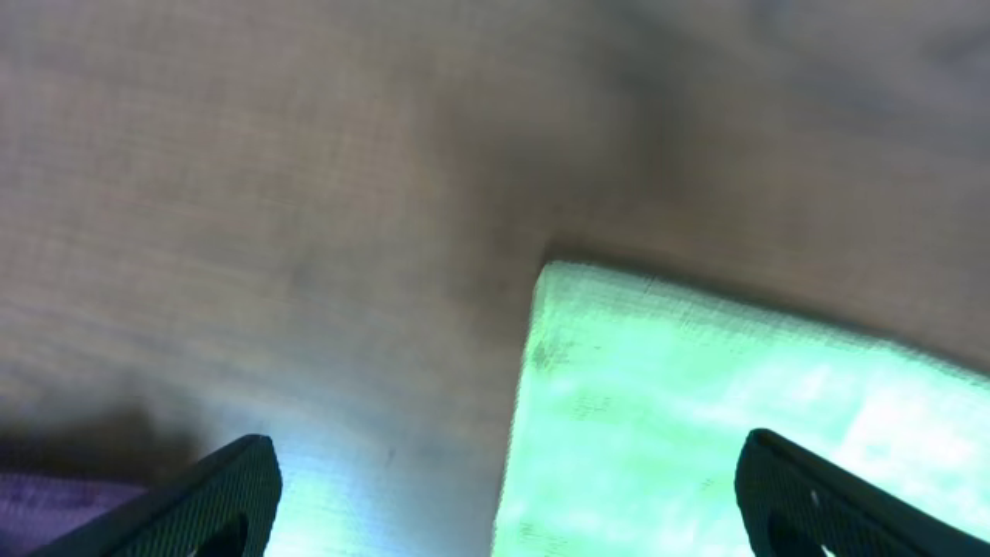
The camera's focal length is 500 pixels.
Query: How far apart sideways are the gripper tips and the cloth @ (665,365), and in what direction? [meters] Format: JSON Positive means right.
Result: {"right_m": 0.078}
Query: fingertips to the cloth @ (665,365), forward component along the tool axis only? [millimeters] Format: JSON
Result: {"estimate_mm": 122}
